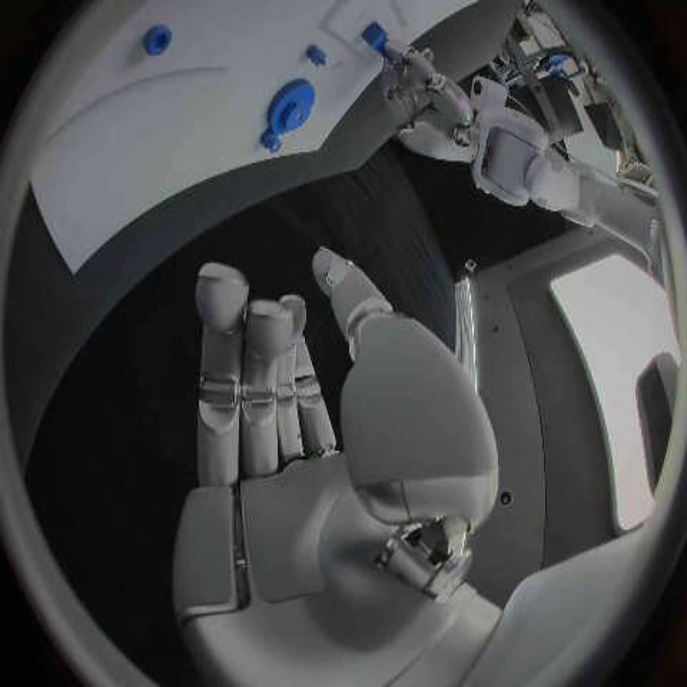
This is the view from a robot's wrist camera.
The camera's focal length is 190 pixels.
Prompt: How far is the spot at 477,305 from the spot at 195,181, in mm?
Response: approximately 3151 mm

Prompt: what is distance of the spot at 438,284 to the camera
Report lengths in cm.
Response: approximately 221.8 cm

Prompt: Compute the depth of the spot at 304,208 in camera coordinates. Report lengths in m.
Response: approximately 0.928 m

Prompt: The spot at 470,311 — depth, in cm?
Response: approximately 235.5 cm

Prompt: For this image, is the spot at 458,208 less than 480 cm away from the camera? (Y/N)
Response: Y

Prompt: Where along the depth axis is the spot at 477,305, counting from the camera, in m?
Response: approximately 2.385 m

